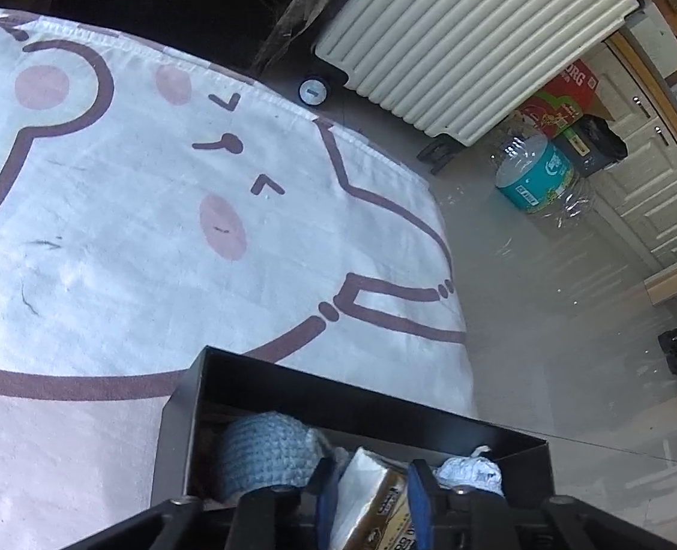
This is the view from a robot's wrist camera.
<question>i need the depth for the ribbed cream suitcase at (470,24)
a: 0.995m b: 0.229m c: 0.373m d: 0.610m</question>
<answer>d</answer>
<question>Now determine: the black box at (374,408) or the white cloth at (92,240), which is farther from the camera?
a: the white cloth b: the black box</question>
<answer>a</answer>
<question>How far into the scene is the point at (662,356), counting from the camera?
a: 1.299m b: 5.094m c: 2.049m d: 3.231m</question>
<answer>a</answer>
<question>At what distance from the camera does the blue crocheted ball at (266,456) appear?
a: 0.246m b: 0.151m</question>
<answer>b</answer>
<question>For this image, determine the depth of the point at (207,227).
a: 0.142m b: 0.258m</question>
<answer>b</answer>
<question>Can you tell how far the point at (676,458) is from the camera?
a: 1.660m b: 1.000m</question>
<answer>b</answer>
